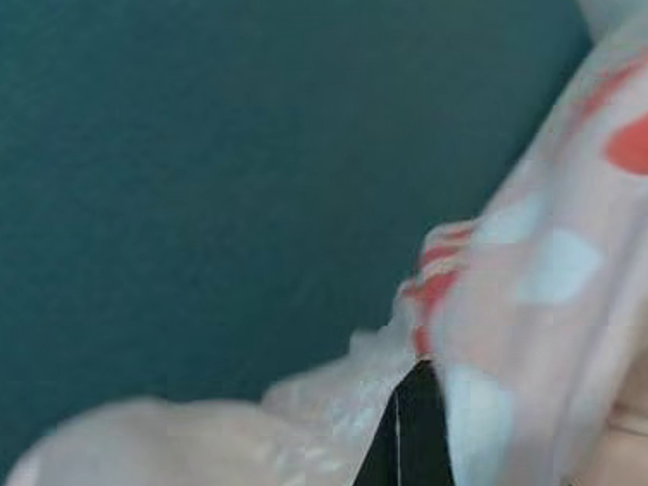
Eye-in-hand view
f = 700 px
depth diff the point at (143, 204) - the point at (593, 376): 13.7 inches
measured depth of the point at (140, 0): 16.9 inches
distance from the point at (192, 302) to the point at (192, 326): 0.6 inches
estimated depth of the point at (240, 107): 18.4 inches
the point at (192, 326) depth: 17.3 inches
the point at (192, 302) camera depth: 17.3 inches
